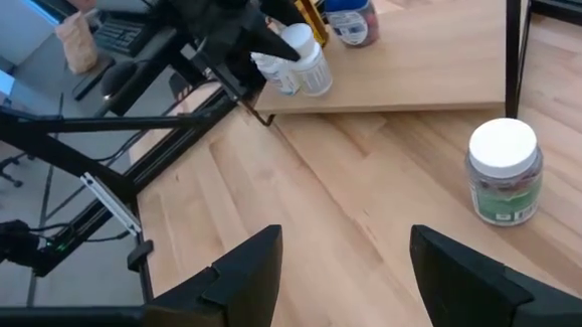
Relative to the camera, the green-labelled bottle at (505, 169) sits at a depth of 0.263 m.
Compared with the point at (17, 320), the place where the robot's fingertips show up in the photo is higher.
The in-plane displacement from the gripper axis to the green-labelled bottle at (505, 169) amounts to 0.139 m right and 0.028 m down.
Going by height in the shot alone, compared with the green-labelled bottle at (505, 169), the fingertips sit lower.
